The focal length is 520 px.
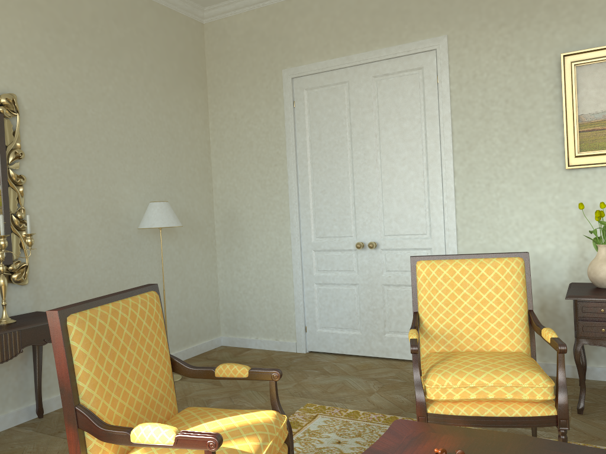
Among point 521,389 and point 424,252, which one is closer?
point 521,389

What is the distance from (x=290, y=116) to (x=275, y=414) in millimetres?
3548

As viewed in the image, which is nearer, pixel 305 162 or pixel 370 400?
pixel 370 400

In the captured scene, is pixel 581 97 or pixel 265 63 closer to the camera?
pixel 581 97

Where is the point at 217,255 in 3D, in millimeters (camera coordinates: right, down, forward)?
(-930, 306, 5706)

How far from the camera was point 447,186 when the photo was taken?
446 cm

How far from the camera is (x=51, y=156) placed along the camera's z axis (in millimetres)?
4009

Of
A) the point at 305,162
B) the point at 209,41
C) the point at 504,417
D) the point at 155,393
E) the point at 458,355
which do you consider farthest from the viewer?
the point at 209,41

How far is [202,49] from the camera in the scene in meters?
5.62

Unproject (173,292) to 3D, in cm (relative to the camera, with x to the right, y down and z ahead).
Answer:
(-126, 64, 510)

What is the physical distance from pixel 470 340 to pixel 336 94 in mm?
2820

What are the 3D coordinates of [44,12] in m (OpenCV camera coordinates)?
(-1.97, -1.63, 4.00)

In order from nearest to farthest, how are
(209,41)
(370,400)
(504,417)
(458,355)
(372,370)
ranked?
(504,417) < (458,355) < (370,400) < (372,370) < (209,41)

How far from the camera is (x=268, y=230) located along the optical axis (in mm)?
5375

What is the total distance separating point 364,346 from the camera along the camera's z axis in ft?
16.1

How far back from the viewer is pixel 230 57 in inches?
217

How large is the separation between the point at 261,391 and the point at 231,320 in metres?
1.61

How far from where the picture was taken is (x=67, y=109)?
13.6 ft

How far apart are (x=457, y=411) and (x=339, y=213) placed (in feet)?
8.95

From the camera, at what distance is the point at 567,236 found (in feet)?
13.3

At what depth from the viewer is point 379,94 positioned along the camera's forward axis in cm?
475

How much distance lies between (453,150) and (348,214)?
1.11m

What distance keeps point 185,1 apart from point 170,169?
1720 mm
